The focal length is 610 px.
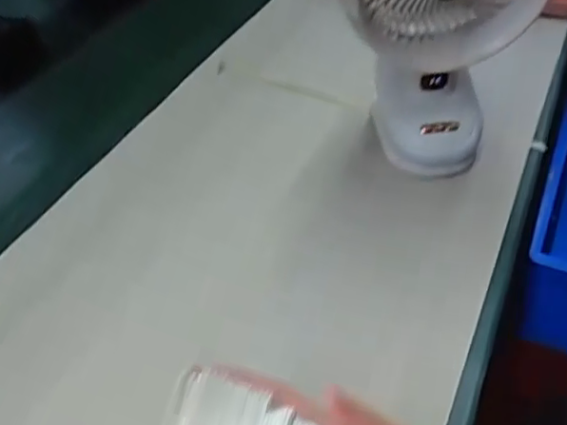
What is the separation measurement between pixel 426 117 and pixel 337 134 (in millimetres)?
147

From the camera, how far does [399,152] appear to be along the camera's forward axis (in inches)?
21.13

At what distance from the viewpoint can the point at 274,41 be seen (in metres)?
0.99

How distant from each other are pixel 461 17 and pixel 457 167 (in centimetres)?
13.1

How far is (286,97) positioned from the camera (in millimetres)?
652

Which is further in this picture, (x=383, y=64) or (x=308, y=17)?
(x=308, y=17)

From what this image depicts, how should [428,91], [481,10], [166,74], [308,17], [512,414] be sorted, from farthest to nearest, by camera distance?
[166,74] → [308,17] → [512,414] → [428,91] → [481,10]

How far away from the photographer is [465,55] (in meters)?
0.48

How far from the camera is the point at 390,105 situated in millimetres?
535

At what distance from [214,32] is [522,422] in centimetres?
77.4

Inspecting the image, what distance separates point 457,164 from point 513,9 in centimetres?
13.8

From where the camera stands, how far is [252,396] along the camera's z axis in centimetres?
26.5

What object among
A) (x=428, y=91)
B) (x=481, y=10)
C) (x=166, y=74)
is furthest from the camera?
(x=166, y=74)

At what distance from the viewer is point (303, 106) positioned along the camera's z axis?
0.65 m

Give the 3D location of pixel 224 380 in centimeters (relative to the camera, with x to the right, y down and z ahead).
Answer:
(-2.6, 7.3, 27.2)

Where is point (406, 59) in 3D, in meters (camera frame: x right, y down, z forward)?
(0.101, -0.126, 0.486)

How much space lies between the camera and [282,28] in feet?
3.15

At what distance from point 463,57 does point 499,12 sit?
44 millimetres

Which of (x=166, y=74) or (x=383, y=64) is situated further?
(x=166, y=74)

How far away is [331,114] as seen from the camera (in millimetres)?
639

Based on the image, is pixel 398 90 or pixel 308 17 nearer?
pixel 398 90

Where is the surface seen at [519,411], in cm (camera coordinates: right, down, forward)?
(31.0, 25.9, 80.2)

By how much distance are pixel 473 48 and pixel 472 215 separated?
164 millimetres
